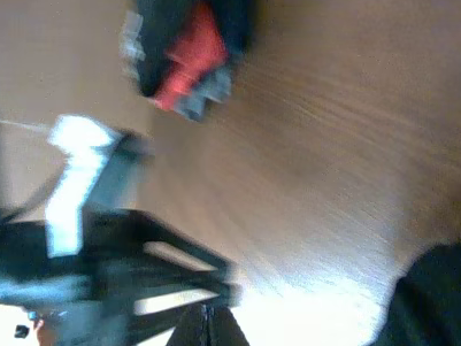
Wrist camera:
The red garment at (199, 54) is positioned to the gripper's left.
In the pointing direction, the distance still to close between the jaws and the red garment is 40.3 cm.
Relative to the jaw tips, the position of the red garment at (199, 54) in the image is higher.
